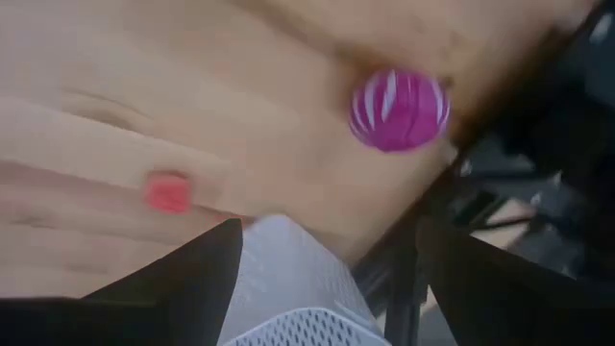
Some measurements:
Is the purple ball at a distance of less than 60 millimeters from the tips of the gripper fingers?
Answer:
no
